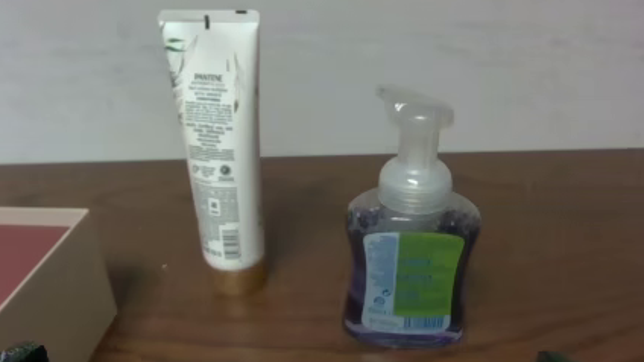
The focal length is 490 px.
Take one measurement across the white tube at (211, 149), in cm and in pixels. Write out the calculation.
Real span ~ 18.6 cm
Endpoints: (208, 11), (214, 268)
Span in the image = sqrt((214 - 208)**2 + (268 - 11)**2) = 257 px
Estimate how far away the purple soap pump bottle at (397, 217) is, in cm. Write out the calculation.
Real span ~ 7.7 cm
Endpoints: (348, 209), (477, 231)
Span in the image = sqrt((477 - 348)**2 + (231 - 209)**2) = 131 px
Distance = focal length * real span / span in the image = 490 * 7.7 / 131 = 28.8 cm
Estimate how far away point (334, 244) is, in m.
0.450
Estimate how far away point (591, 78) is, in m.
0.562
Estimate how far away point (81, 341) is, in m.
0.332
